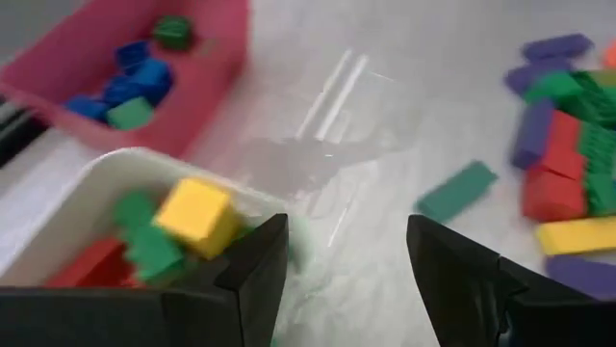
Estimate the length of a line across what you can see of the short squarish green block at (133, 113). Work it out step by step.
Real size ≈ 3.5 cm
Edges: (110, 123), (151, 107)
Apparent size = √((151 − 110)² + (123 − 107)²) = 44 px
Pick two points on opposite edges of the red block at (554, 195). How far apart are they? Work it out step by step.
Real size ≈ 3.8 cm
Edges: (554, 173), (554, 220)
Apparent size = 220 − 173 = 47 px
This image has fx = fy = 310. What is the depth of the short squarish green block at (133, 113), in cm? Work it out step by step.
Distance = focal length × real size ÷ apparent size = 310 × 3.5 ÷ 44 = 24.7 cm
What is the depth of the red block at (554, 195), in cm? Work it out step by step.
Distance = focal length × real size ÷ apparent size = 310 × 3.8 ÷ 47 = 25.1 cm
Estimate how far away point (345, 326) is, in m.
0.221
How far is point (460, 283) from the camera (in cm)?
7.1
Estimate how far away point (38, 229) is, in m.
0.160
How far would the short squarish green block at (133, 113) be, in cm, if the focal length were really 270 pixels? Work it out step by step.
Distance = focal length × real size ÷ apparent size = 270 × 3.5 ÷ 44 = 21.5 cm
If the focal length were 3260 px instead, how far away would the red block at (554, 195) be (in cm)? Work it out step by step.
Distance = focal length × real size ÷ apparent size = 3260 × 3.8 ÷ 47 = 263.6 cm
